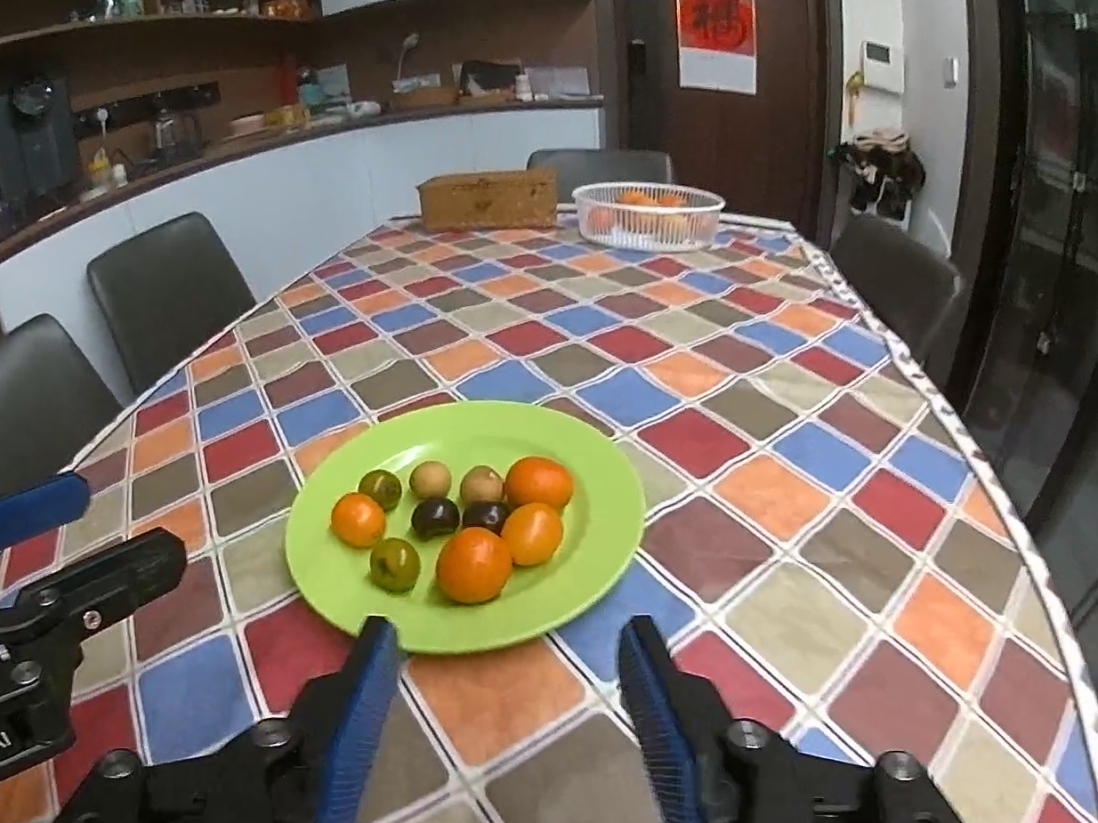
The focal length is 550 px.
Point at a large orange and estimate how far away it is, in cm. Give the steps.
Pixel: (472, 568)
Edge pixels: (452, 598), (494, 534)
Apparent size = √((494 - 452)² + (598 - 534)²) = 77 px
True size ≈ 3.9 cm
Depth = focal length × true size / apparent size = 550 × 3.9 / 77 = 27.9 cm
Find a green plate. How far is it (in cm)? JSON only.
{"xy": [467, 435], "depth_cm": 39.7}
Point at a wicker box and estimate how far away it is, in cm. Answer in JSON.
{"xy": [457, 198], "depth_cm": 91.8}
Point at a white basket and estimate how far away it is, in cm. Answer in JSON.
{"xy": [685, 226], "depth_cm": 78.3}
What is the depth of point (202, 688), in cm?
25.3
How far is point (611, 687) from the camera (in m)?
0.248
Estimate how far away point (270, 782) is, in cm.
6.3
